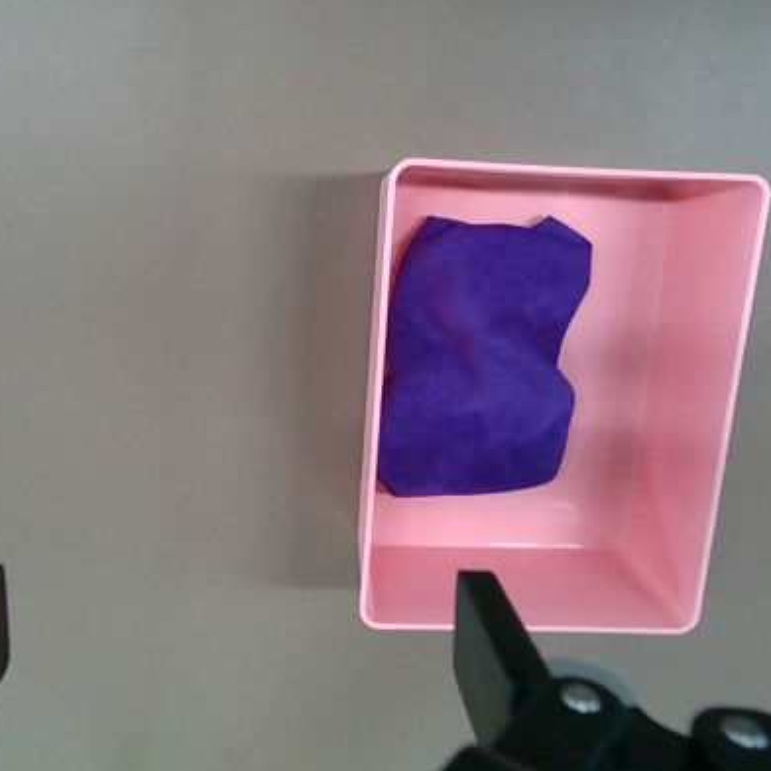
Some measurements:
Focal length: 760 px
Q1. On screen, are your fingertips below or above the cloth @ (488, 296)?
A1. Below

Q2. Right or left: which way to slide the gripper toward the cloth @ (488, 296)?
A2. Right

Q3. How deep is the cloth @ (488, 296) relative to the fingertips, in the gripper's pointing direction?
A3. 15.7 inches

